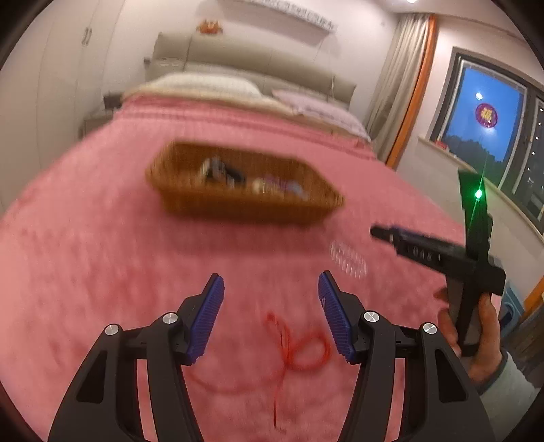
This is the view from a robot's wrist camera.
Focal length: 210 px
From where the picture was taken, the spot at (301, 77) is about 151.0 cm away.
Along the camera's viewing axis, the spot at (195, 334) is 6.4 cm out.
Taking depth into account, the spot at (193, 109) and the spot at (249, 123) are 30.5 cm apart.
When the spot at (249, 123) and the spot at (163, 234) are compared by camera distance, the farther is the spot at (249, 123).
A string stretched from the spot at (163, 234) to the spot at (195, 334) would measure 19.8 cm.
Of the spot at (386, 101) and the spot at (193, 109), the one sitting further away is the spot at (386, 101).
